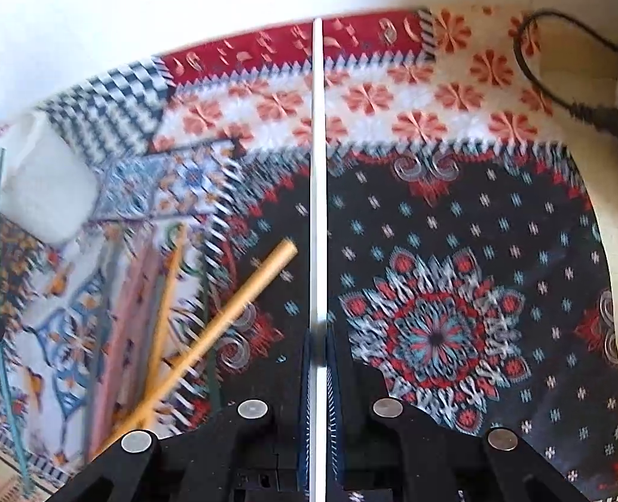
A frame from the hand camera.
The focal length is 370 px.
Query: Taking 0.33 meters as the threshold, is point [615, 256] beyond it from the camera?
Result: No.
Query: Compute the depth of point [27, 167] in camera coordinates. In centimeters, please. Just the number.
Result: 21.2
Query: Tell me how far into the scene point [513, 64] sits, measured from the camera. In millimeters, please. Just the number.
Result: 251
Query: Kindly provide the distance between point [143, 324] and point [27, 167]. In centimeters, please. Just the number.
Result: 15.1
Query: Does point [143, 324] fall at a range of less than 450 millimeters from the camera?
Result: Yes.
